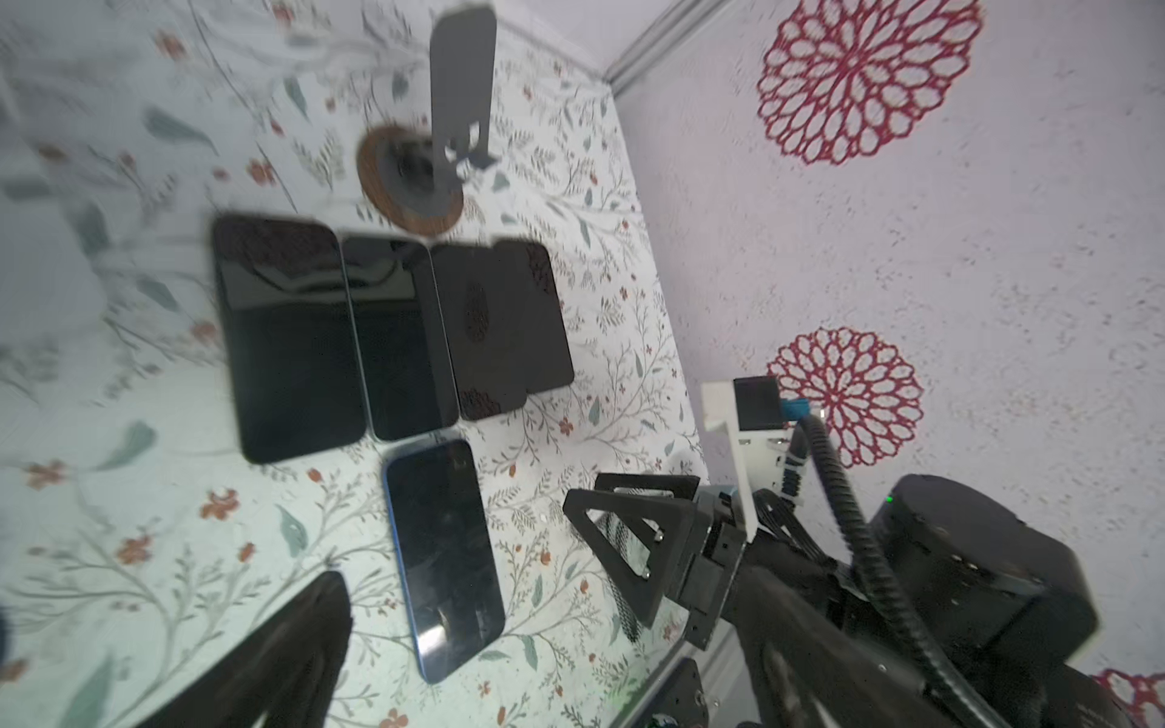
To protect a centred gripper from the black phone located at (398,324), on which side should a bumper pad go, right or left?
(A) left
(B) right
(A)
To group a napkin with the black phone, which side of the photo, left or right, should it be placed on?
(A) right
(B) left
(B)
